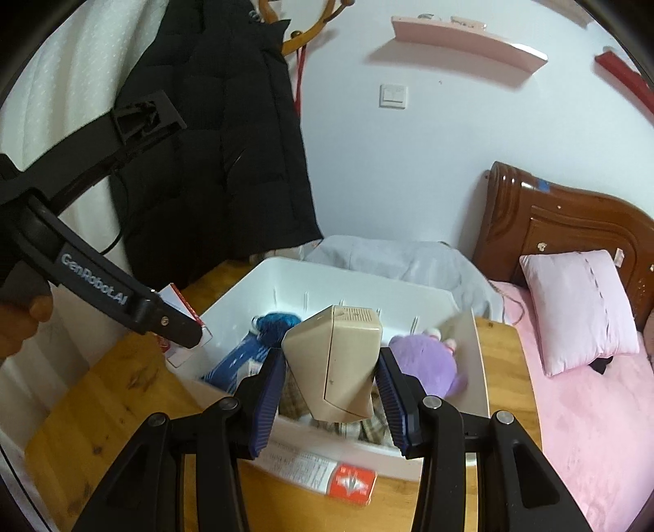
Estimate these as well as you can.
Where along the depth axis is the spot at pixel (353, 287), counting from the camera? The depth is 370 mm.
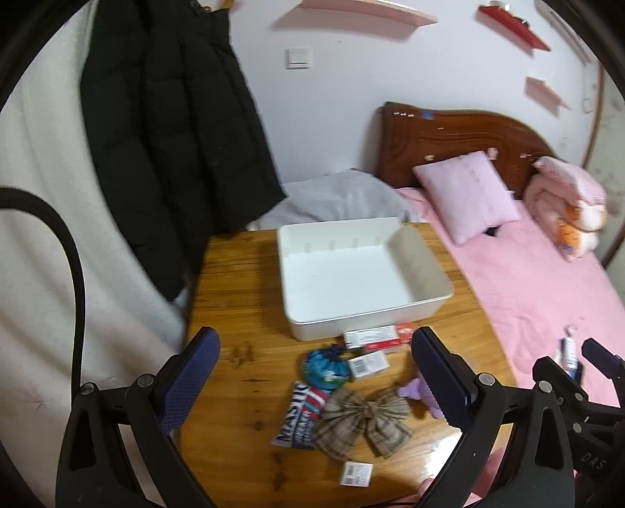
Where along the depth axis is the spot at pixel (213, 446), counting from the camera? The depth is 270 mm.
